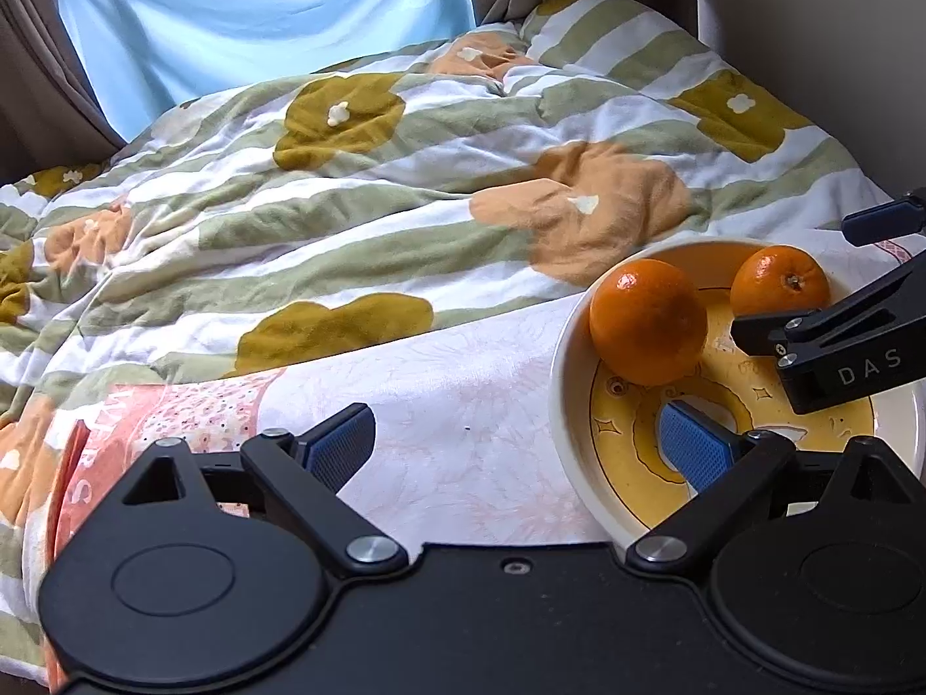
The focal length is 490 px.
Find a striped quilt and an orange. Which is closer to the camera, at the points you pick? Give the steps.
Striped quilt: pixel (427, 186), depth ~ 68.3 cm
Orange: pixel (646, 311), depth ~ 21.9 cm
Depths: 21.9 < 68.3
Closer: orange
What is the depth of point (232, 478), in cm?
8.5
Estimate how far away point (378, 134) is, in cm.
72.5
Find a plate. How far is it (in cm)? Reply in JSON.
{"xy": [603, 417], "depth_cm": 23.8}
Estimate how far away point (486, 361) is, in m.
0.28
